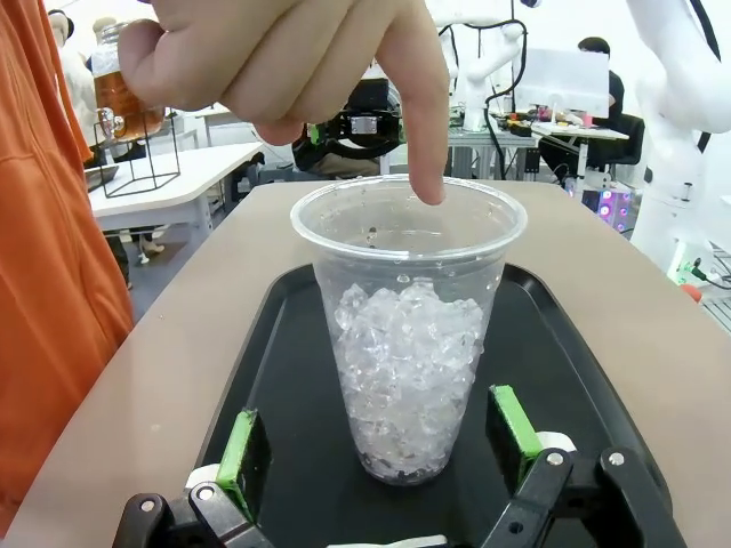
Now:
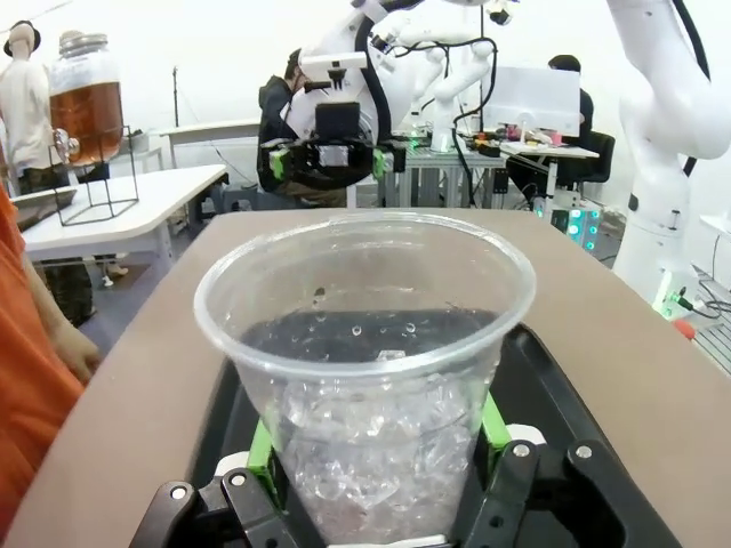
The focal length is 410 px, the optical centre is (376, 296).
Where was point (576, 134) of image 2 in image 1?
[605, 115]
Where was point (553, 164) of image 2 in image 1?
[584, 145]
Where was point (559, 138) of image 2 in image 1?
[589, 120]
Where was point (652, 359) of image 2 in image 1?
[655, 311]
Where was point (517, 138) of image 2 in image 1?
[549, 119]
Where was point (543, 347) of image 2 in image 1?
[549, 293]
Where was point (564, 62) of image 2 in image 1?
[593, 44]
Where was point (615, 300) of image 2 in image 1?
[624, 261]
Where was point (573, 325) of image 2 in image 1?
[582, 280]
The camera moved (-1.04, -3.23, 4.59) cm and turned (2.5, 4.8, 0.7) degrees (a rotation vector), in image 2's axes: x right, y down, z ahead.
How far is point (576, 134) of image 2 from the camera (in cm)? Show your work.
Same point in image 1: (605, 115)
Lens distortion: too large to triangulate
Estimated depth ≈ 200.9 cm
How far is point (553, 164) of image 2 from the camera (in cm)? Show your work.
Same point in image 1: (584, 145)
Lens distortion: too large to triangulate
Estimated depth ≈ 224.7 cm
